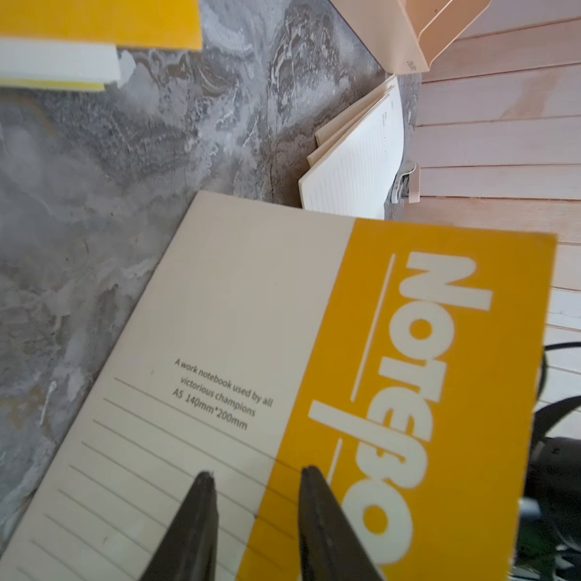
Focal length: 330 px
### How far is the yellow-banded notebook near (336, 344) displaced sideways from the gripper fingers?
Right by 2.6 centimetres.

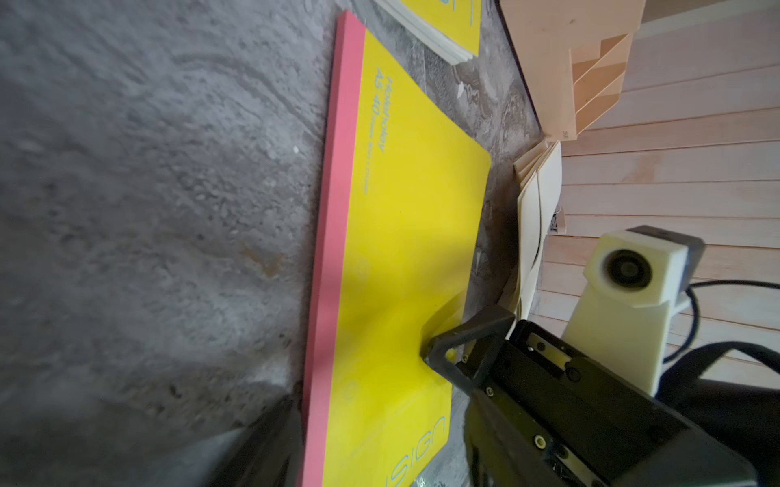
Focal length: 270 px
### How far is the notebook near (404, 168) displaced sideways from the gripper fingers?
Right by 1.0 centimetres.

